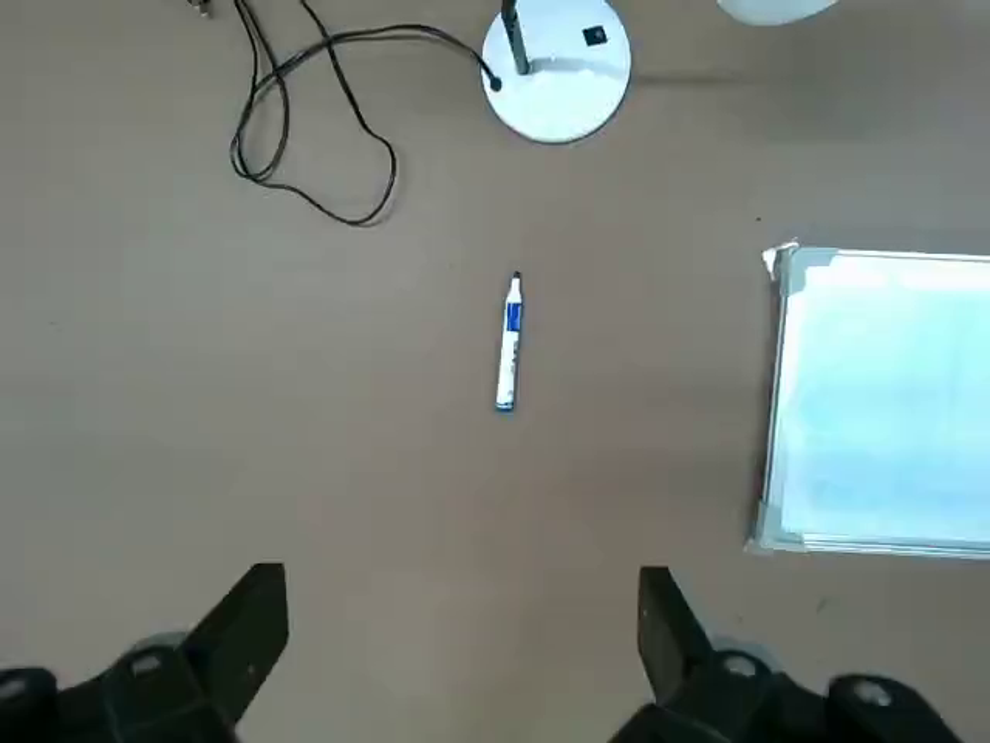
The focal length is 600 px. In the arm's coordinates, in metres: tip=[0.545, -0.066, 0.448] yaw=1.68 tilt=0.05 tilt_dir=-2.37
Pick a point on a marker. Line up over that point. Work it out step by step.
Marker: pixel (514, 302)
Spot straight below the gripper: (509, 391)
Offset right in the picture ≈ 0.005 m
Offset up in the picture ≈ 0.087 m
Picture right, in the arm's axes = (cos(yaw), sin(yaw)) = (cos(1.68), sin(1.68)) = (-0.109, 0.994)
Picture up, in the arm's axes = (-sin(yaw), cos(yaw)) = (-0.994, -0.109)
Move = offset right × picture right + offset up × picture up = 0.005 × (-0.109, 0.994) + 0.087 × (-0.994, -0.109) = (-0.087, -0.005) m
Target = tip + move = (0.545, -0.066) + (-0.087, -0.005) = (0.458, -0.071) m
Distance to move = √((-0.087)² + (-0.005)²) = 0.087 m
Lined up to begin with (within 0.02 m)? 0.087 ≥ 0.02, so no
